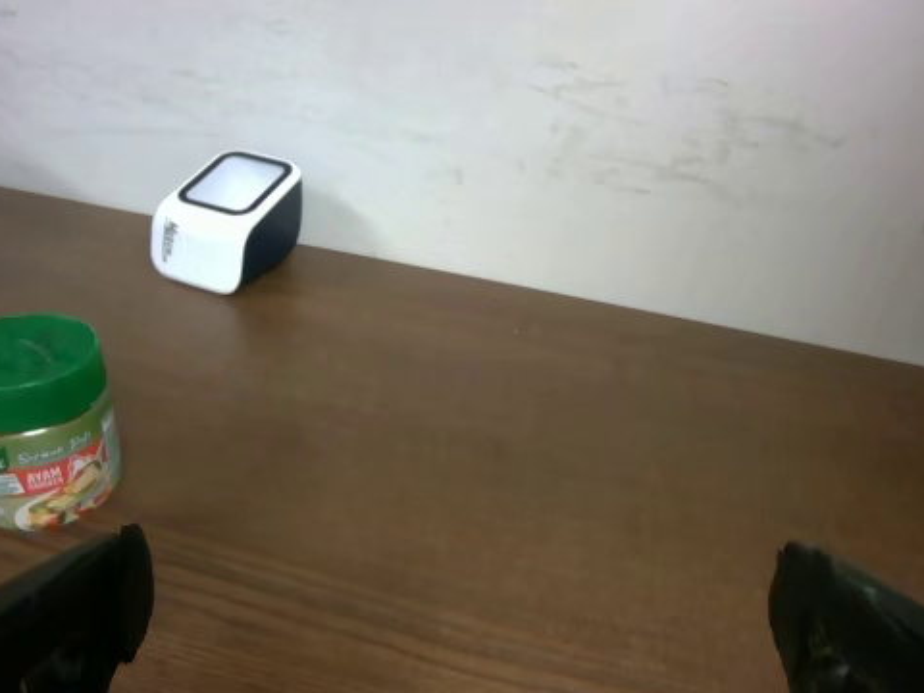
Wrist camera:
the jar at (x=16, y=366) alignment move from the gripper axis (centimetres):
left: 18.6, down: 4.9
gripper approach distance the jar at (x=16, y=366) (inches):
6.5
